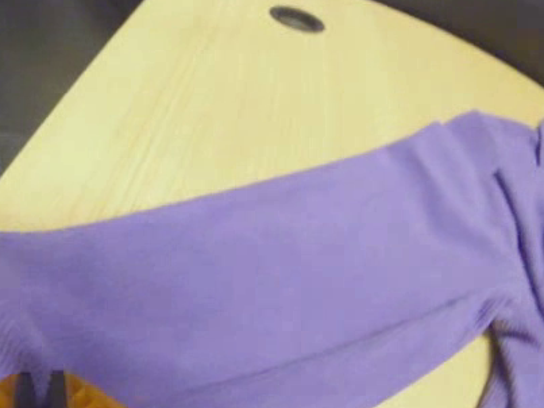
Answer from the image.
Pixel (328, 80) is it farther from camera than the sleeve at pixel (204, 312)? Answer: yes
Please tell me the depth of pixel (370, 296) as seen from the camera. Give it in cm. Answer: Somewhere near 23.3 cm.
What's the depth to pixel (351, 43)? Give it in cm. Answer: 44.6 cm.
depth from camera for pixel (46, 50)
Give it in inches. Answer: 30.3 in, roughly.
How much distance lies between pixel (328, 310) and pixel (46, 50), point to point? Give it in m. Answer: My estimate is 0.850 m.
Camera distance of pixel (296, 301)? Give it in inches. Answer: It's roughly 8.5 in from the lens.
